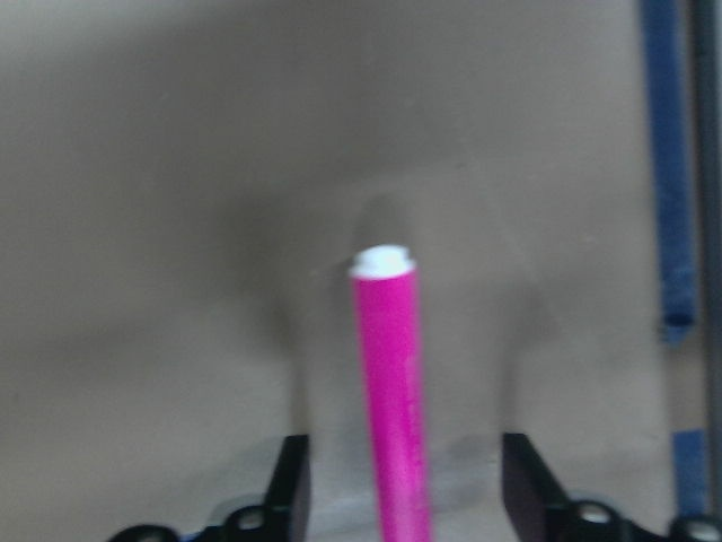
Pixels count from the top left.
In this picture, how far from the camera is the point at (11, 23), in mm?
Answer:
Roughly 133mm.
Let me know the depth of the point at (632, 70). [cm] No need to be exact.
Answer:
Roughly 14cm.
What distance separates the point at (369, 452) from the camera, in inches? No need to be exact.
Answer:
Roughly 6in.
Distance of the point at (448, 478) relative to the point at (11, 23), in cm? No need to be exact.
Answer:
Roughly 18cm.
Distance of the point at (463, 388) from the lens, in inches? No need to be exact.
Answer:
Roughly 6in.
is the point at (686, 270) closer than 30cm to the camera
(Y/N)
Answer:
Y.
